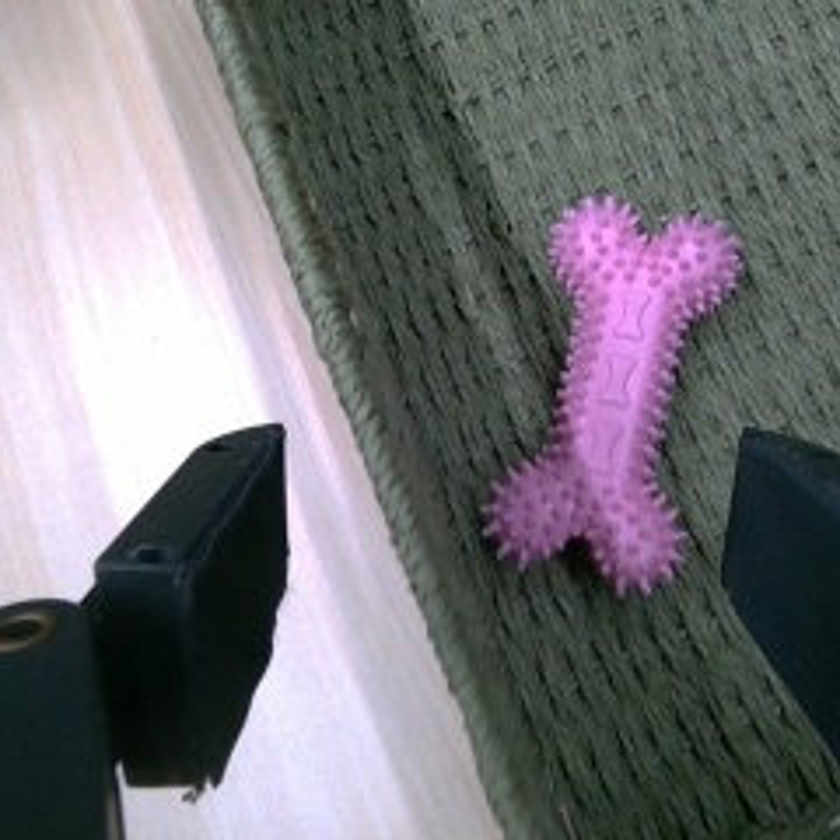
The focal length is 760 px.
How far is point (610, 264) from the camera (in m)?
0.23
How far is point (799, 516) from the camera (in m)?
0.09
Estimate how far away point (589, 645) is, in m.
0.24
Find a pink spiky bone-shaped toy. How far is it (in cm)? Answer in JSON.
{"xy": [610, 411], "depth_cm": 22.1}
